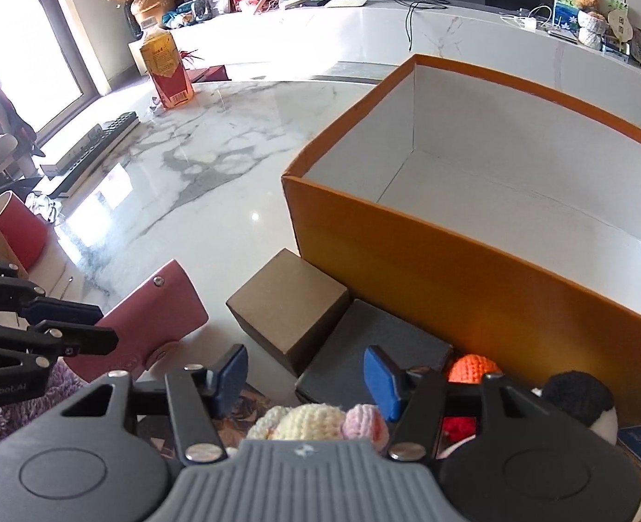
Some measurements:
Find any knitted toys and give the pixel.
[312, 421]
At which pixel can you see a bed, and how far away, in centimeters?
I don't see the bed anywhere in the frame.
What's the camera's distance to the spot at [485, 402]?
Around 7.3cm.
